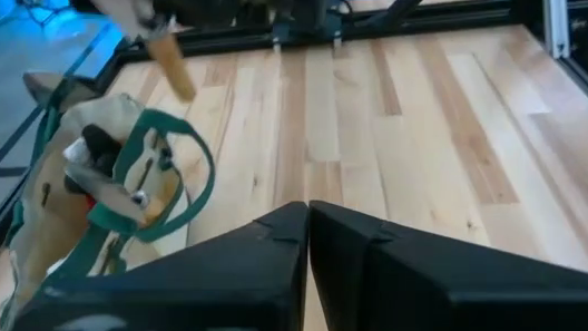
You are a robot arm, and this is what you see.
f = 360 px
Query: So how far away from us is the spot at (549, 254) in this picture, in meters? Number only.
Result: 0.333
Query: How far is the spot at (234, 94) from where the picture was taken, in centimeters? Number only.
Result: 56.5
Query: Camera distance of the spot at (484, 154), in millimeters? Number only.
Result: 421
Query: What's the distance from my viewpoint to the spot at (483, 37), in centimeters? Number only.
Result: 58.9
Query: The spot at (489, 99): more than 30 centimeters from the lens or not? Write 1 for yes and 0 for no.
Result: 1
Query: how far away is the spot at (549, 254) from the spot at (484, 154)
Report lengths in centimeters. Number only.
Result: 12.8
